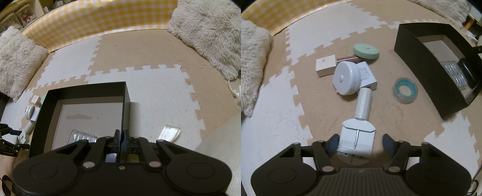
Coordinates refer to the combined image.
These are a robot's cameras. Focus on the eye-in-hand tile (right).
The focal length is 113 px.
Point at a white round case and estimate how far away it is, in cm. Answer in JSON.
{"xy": [346, 78], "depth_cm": 15.7}
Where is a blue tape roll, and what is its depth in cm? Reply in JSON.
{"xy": [405, 90], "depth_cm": 18.3}
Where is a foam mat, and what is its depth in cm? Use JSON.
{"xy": [391, 113], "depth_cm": 17.6}
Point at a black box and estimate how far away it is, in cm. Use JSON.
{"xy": [429, 66], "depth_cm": 14.4}
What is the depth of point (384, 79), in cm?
19.4
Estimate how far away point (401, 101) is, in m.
0.18
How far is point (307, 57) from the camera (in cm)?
22.3
